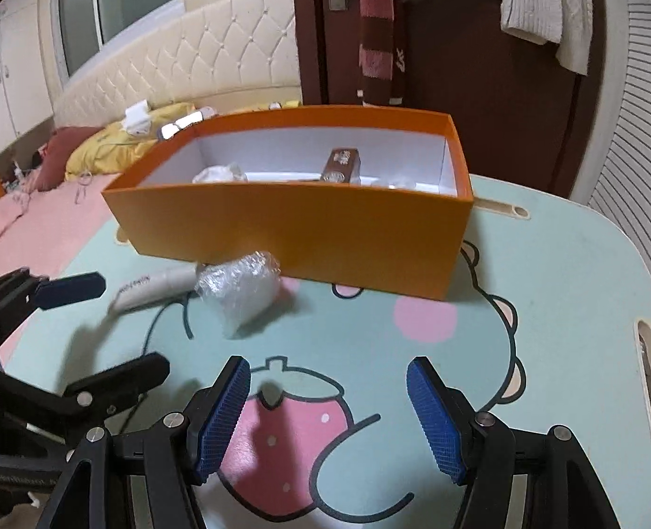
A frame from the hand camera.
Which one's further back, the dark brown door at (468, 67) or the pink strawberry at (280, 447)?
The dark brown door
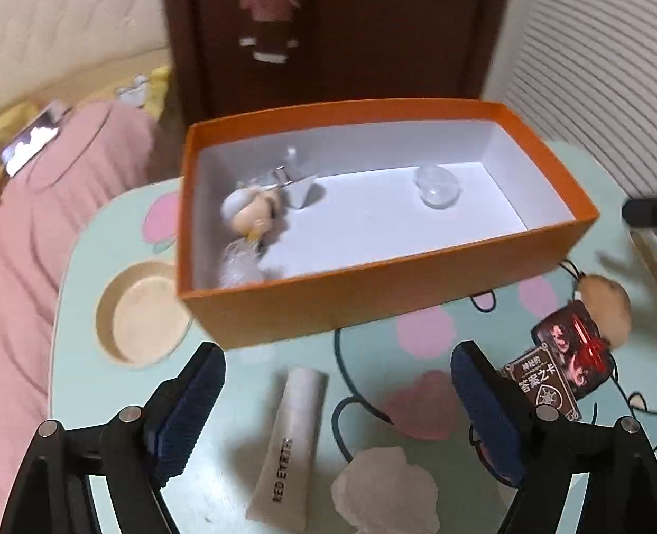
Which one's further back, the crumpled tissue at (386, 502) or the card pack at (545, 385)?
The card pack
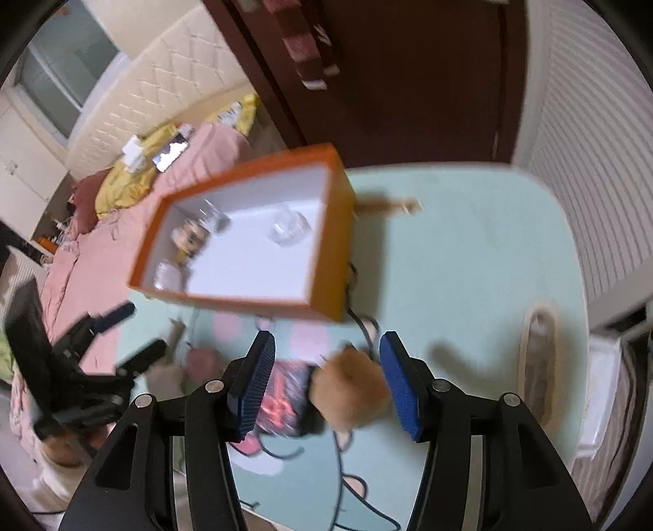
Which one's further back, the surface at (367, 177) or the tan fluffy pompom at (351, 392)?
The surface at (367, 177)
